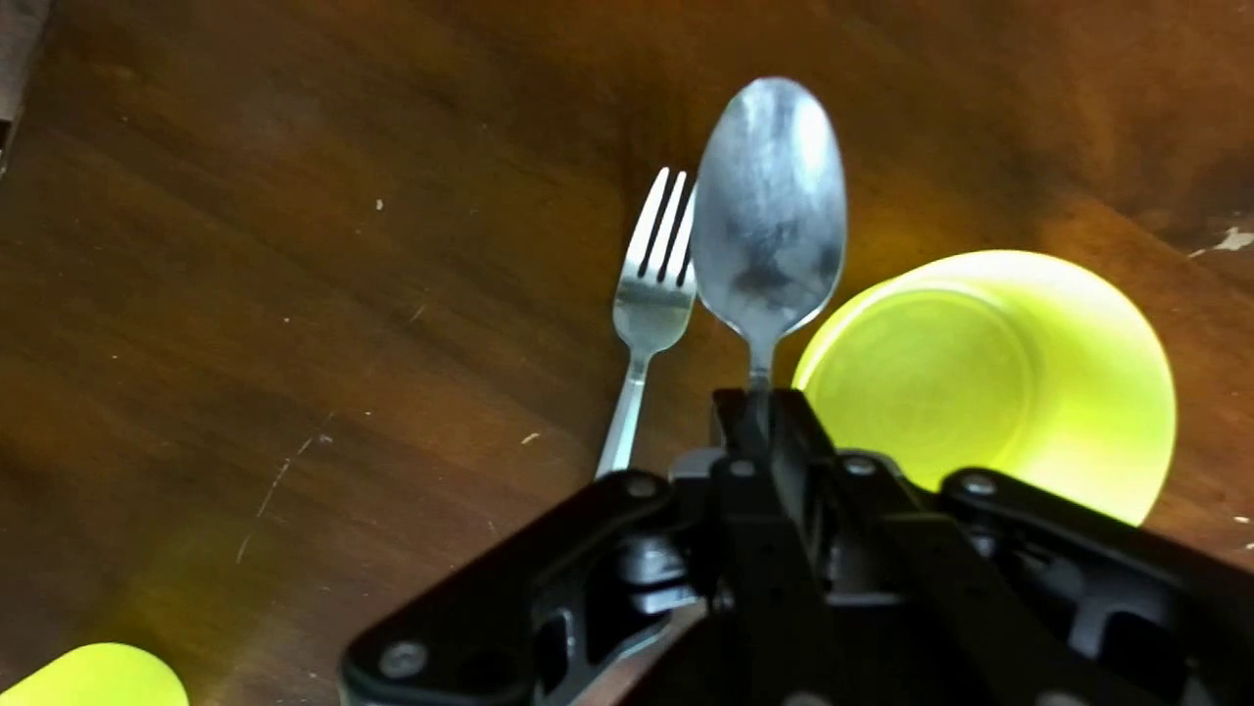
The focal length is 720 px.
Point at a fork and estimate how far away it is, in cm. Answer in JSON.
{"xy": [651, 314], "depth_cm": 25.7}
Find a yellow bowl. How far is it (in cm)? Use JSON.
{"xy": [1107, 392], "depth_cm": 24.4}
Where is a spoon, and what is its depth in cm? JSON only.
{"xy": [774, 207], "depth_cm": 15.6}
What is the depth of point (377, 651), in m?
0.084
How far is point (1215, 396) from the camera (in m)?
0.271
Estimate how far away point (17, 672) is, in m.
0.292
